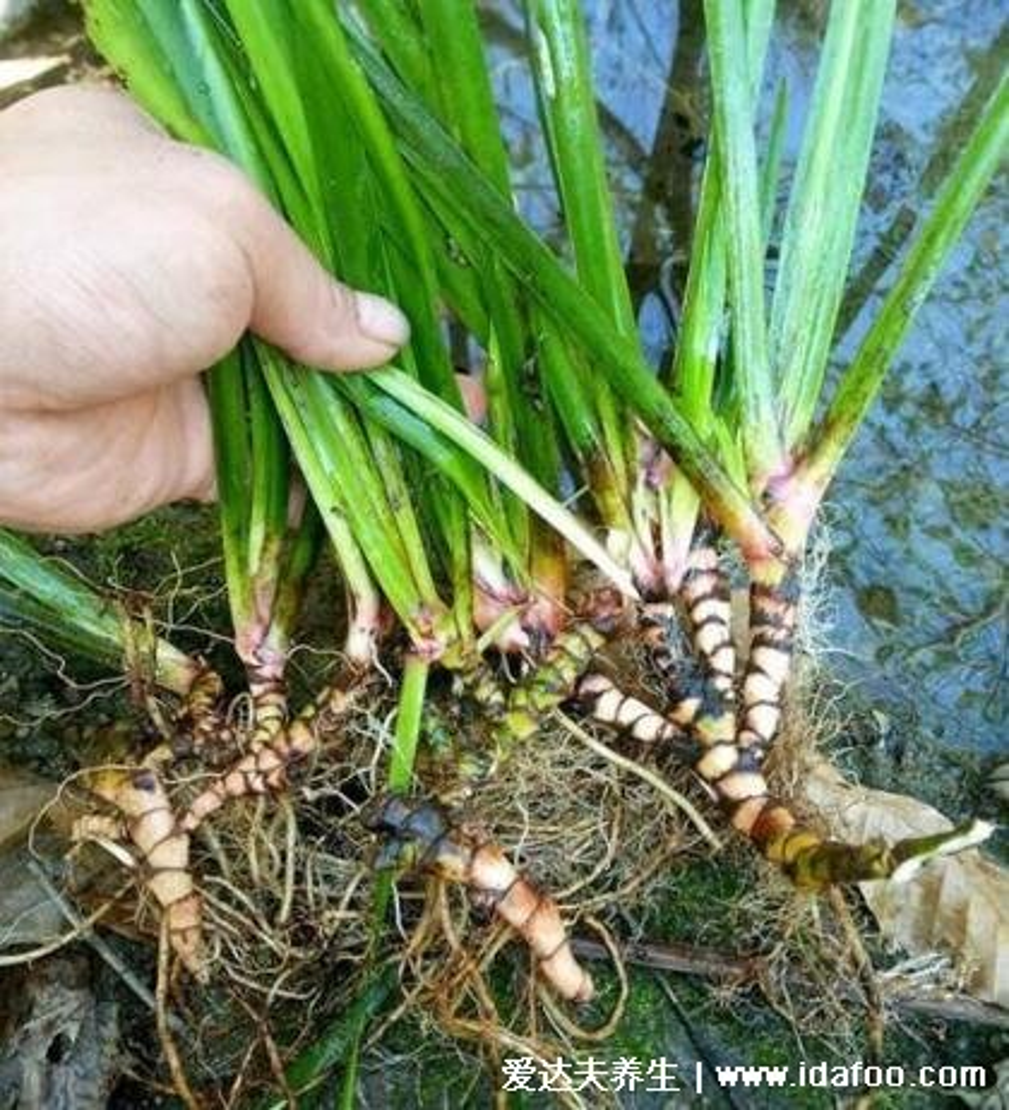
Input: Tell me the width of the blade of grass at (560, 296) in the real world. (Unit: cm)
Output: Around 1.3 cm
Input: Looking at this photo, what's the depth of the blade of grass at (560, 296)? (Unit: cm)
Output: Around 68.9 cm
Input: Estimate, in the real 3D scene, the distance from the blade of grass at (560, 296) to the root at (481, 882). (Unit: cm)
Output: Around 19.5 cm
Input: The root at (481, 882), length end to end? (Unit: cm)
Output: Around 9.4 cm
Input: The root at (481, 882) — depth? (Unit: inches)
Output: Around 27.9 in
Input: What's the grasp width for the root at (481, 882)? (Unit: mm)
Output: Around 17 mm
